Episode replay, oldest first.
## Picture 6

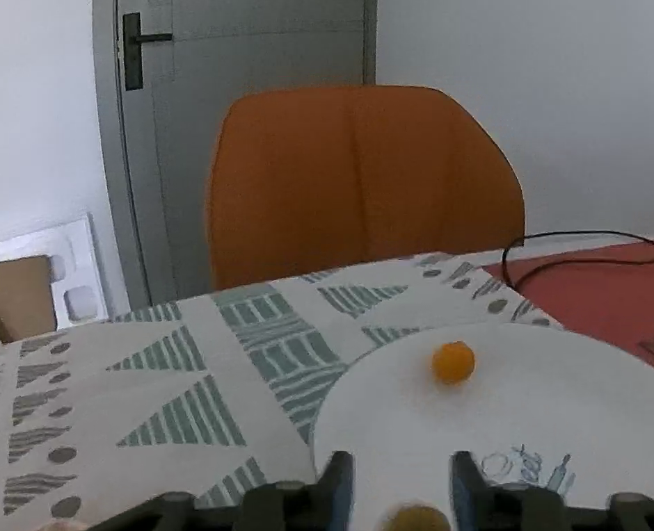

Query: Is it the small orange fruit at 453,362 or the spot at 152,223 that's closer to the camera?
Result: The nearer one is the small orange fruit at 453,362.
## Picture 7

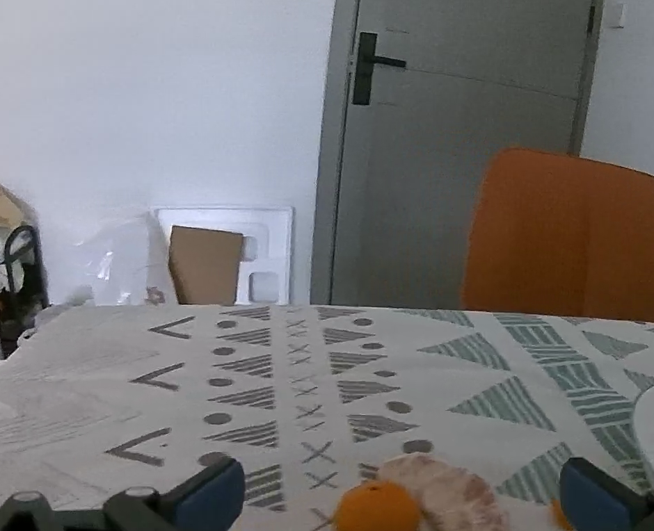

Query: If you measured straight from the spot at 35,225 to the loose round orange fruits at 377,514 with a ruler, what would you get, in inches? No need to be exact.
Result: Somewhere around 72 inches.
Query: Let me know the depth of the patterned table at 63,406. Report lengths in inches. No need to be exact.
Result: I'd say 13 inches.
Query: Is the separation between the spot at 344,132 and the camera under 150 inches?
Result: yes
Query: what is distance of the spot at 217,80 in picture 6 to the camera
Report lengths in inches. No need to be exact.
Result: 60 inches.
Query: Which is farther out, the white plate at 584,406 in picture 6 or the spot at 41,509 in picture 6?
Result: The white plate at 584,406 in picture 6 lies farther out.
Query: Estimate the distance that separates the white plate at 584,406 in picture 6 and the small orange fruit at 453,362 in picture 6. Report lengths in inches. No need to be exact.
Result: It comes to 3 inches.
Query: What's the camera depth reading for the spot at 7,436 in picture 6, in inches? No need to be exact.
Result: Its depth is about 11 inches.
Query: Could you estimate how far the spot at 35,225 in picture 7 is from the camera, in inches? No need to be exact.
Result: 66 inches, roughly.
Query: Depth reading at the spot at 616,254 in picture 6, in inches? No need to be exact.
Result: About 21 inches.
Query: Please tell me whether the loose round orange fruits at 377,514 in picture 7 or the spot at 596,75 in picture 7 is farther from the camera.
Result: The spot at 596,75 in picture 7, by depth.
